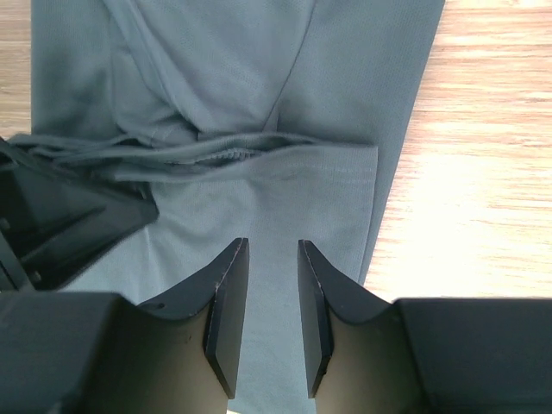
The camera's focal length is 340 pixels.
Give an estimate of the distance between point [276, 253] and point [75, 168]. Report lengths in centimeters. Just the number. -> 12.9
Camera-to-point [276, 253] range (centimeters)? Just the number. -> 20.3
Depth of point [276, 387] from the viewer (centimeters)? Just the number. -> 22.3
